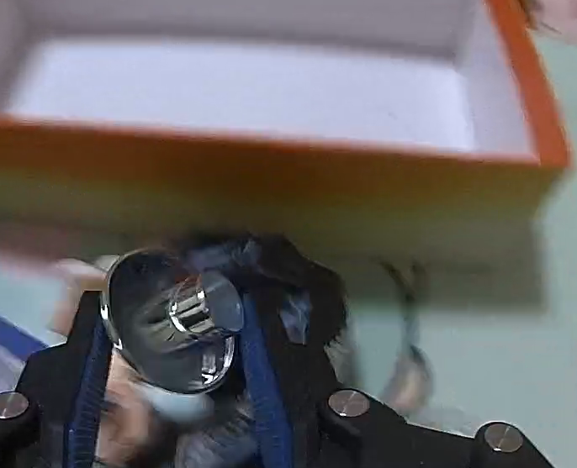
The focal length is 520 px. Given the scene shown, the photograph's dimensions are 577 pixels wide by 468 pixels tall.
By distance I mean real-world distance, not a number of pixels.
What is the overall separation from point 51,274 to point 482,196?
153 millimetres

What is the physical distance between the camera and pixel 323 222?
168mm

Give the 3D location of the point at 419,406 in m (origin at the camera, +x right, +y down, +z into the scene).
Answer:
(0.046, 0.059, 0.167)

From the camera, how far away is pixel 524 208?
0.155 m

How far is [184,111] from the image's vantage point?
0.224m

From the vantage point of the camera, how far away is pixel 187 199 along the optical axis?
160mm

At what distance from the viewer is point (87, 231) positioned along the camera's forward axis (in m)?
0.187

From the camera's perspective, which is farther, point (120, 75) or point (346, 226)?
point (120, 75)

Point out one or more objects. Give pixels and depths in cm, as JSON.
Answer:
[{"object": "orange box", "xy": [218, 98], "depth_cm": 22.8}]

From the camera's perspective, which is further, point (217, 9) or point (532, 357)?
point (217, 9)

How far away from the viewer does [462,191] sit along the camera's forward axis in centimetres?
14.9

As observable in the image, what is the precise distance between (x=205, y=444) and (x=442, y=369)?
0.308 feet

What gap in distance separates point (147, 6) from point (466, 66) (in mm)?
160

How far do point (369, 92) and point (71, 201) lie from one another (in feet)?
0.470

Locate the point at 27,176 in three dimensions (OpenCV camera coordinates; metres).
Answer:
(-0.086, -0.018, 0.155)

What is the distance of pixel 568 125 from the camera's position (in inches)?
9.41

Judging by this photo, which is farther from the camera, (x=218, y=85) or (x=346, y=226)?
(x=218, y=85)

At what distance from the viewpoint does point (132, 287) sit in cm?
13.0
